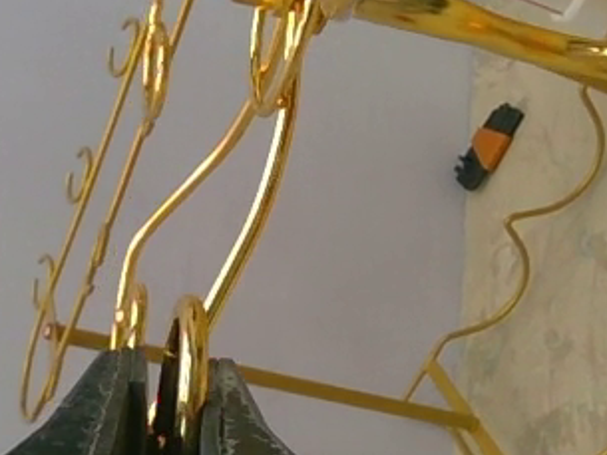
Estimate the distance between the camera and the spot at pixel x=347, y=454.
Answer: Close to 24.9 inches.
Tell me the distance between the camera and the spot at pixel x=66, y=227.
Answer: Somewhere near 23.4 inches.
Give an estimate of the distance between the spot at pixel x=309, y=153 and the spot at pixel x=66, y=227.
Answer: Somewhere around 8.4 inches.
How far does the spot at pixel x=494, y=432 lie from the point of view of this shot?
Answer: 24.6 inches, roughly.
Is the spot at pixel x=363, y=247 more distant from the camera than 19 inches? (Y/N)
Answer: Y
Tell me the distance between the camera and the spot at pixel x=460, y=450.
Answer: Somewhere near 25.6 inches.
